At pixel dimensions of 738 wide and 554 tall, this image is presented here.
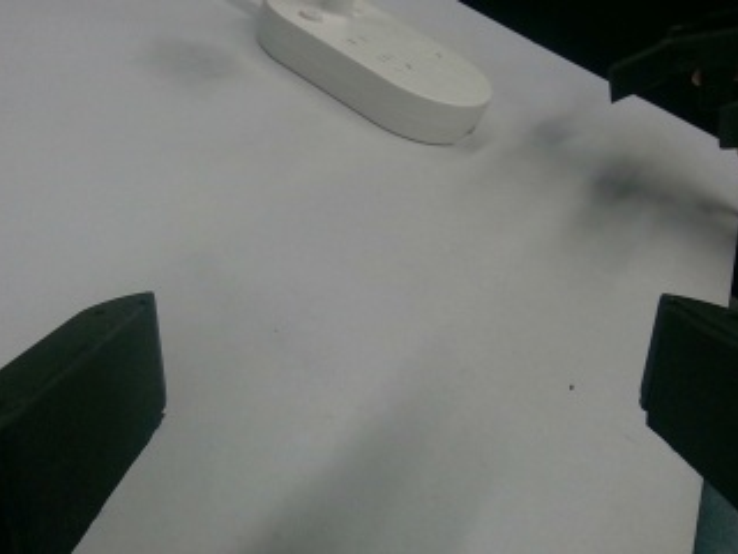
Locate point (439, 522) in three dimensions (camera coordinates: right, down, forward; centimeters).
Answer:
(2.3, 8.0, 16.3)

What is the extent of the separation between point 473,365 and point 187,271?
12.5 centimetres

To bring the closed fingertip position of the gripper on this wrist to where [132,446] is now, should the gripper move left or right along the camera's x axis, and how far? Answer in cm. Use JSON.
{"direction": "left", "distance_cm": 4.3}

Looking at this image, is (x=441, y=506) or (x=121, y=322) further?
(x=441, y=506)

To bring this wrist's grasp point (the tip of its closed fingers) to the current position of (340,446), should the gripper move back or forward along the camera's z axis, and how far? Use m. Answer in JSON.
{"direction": "forward", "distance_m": 0.057}

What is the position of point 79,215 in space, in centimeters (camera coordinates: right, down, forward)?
(-12.0, -2.5, 20.2)

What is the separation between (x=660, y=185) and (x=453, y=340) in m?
0.276

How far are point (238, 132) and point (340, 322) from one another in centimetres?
13.3

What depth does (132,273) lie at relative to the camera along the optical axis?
0.192m

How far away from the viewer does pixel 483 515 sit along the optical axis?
16.9cm

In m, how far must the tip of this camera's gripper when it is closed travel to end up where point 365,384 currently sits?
0.084

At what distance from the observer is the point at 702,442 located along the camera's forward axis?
3.05 inches

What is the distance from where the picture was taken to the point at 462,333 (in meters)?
0.224

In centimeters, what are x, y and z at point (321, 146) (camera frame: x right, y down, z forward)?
(-2.8, -7.5, 28.9)

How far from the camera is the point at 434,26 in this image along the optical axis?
489 millimetres

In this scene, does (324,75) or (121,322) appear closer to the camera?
(121,322)

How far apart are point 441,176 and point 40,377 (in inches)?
10.64

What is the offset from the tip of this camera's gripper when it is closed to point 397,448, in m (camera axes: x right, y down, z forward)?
(0.004, 0.053, 0.063)

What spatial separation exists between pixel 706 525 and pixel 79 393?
229mm

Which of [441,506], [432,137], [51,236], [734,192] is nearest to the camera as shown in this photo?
[441,506]

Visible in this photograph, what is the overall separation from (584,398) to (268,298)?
0.467 ft

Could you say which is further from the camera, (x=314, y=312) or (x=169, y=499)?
(x=314, y=312)

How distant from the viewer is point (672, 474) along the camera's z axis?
205 mm

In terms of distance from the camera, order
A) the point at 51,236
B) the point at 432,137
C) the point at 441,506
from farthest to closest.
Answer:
the point at 432,137 > the point at 51,236 > the point at 441,506

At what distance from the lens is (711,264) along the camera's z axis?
0.334 m

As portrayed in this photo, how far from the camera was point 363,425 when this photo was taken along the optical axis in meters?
0.179

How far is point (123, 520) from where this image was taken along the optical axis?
0.136 meters
